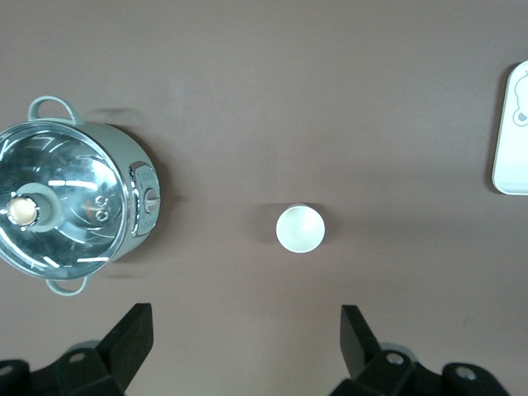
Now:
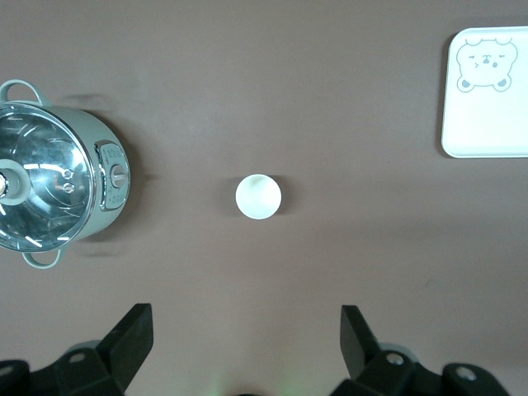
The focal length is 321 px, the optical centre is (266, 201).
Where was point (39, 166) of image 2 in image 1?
[65, 183]
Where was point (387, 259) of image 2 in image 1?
[425, 295]
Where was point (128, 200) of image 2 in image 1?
[156, 223]
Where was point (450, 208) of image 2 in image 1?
[495, 245]
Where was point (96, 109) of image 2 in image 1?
[126, 124]
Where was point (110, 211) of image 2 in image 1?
[140, 237]
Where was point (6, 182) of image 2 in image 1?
[37, 209]
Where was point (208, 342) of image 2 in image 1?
[231, 371]
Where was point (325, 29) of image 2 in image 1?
[376, 52]
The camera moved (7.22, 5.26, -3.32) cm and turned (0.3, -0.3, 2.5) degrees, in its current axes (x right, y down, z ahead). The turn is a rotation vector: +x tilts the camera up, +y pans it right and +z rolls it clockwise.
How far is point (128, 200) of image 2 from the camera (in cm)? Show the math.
In image 1: (156, 223)
Lens distortion: small
Corrected for the turn = (156, 223) rotated by (-0.3, 0.3, -2.5) degrees = (159, 229)
Disparity in x = 159 − 128 = 31 px
Pixels from centre = 159 − 266 = -107 px
Depth = (focal length × move right − pixels from centre × move ahead) / disparity = (321 × 7.22 − (-107) × (-3.32)) / 31 = (2317.62 − 355.24) / 31 = 1962.38 / 31 = 63.3 cm
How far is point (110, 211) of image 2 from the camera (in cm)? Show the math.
In image 1: (140, 237)
Lens distortion: small
Corrected for the turn = (140, 237) rotated by (-0.3, 0.3, -2.5) degrees = (144, 244)
Disparity in x = 144 − 110 = 34 px
Pixels from centre = 144 − 266 = -122 px
Depth = (focal length × move right − pixels from centre × move ahead) / disparity = (321 × 7.22 − (-122) × (-3.32)) / 34 = (2317.62 − 405.04) / 34 = 1912.58 / 34 = 56.3 cm
